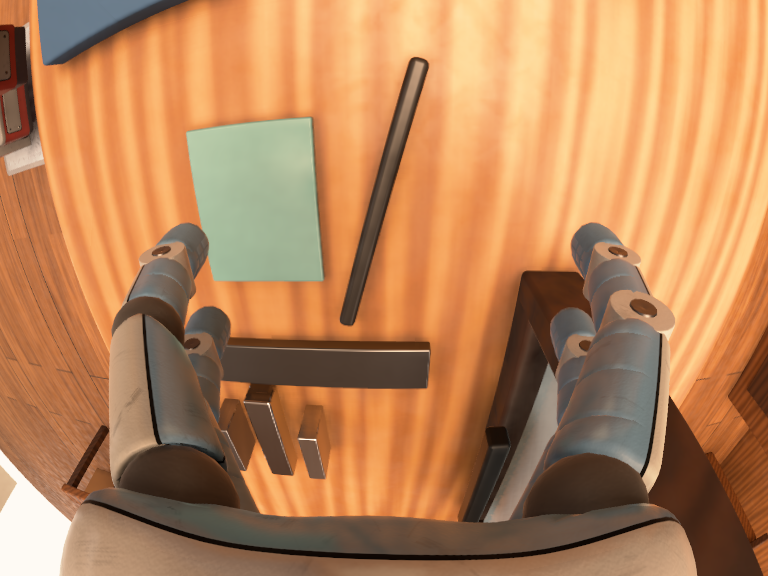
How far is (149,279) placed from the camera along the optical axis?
8.6 cm

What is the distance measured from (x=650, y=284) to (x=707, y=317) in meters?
0.123

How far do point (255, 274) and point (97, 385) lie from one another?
6.129ft

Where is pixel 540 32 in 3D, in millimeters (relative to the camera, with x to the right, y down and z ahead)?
(109, -178, 203)

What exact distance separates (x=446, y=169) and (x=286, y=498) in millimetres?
520

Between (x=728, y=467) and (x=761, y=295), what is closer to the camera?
(x=761, y=295)

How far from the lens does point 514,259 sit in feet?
0.964

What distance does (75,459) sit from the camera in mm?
1993

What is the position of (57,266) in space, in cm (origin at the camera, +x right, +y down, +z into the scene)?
(-134.6, -8.9, 113.2)

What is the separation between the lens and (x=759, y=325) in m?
1.201

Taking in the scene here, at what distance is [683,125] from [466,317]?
0.262 m

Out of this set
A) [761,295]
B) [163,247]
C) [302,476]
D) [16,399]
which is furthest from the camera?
[16,399]

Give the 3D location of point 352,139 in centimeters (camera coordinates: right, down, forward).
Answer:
(-2.2, -10.5, 25.0)

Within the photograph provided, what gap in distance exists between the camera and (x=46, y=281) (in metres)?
1.171

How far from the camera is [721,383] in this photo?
1393 mm

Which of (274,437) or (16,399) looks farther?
(16,399)

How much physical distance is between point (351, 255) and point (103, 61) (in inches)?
10.86

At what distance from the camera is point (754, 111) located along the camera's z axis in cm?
20.2

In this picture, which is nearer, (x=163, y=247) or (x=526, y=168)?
(x=163, y=247)

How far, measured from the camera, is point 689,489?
0.113 m

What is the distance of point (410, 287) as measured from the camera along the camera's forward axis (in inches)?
12.19

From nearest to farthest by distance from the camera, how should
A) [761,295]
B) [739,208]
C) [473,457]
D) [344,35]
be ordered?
[344,35], [739,208], [473,457], [761,295]

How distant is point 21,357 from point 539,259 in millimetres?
2581
